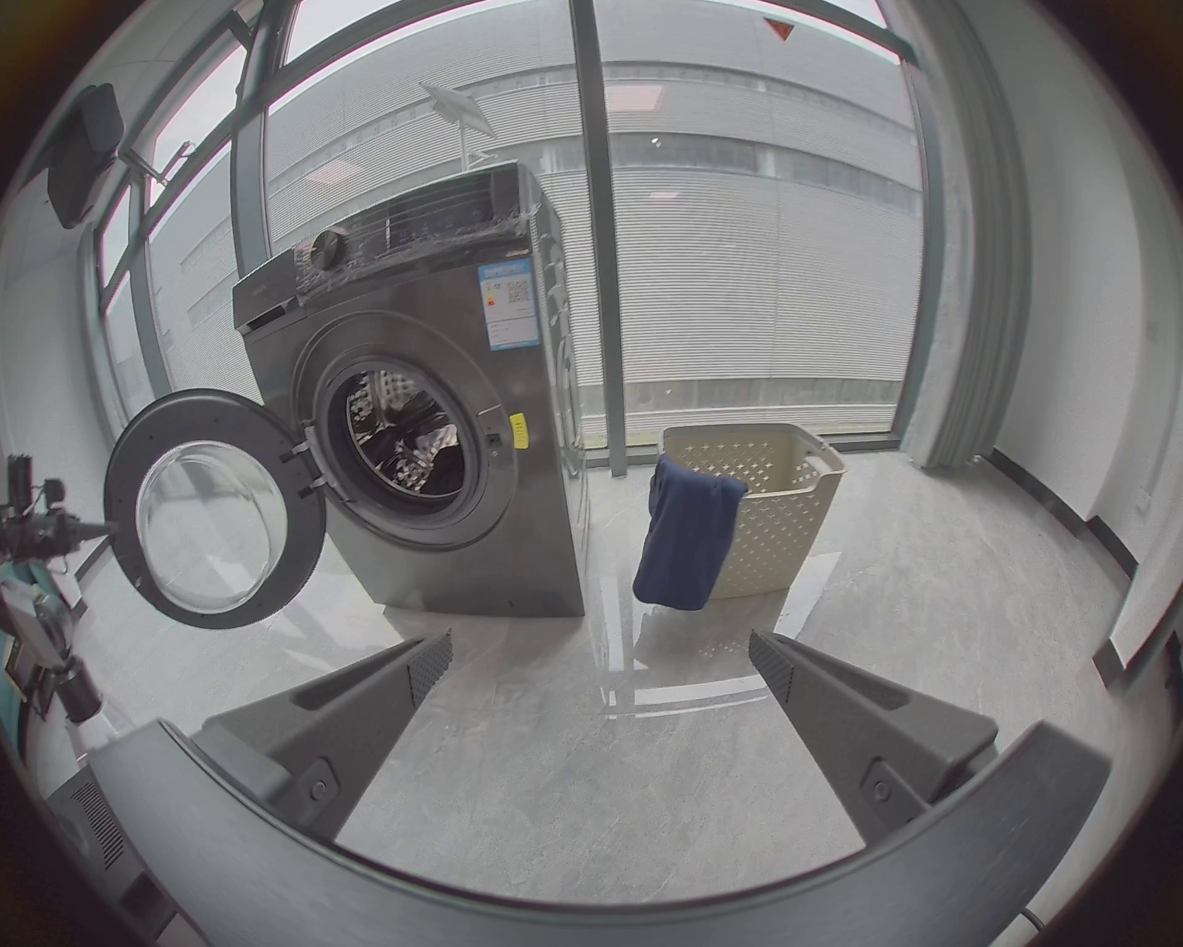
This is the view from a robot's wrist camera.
I'm about to grab the dark blue garment @ (692,508). How wide is it? A rough figure will do.
Answer:
Approximately 15 centimeters.
Estimate how far the dark blue garment @ (692,508) lies from the cream laundry basket @ (790,471) in the physical scene. A rough figure will do.
Answer:
I'd say 41 centimeters.
